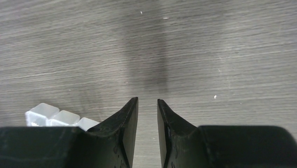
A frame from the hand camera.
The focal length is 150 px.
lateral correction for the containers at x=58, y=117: Left.
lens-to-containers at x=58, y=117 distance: 186 mm.
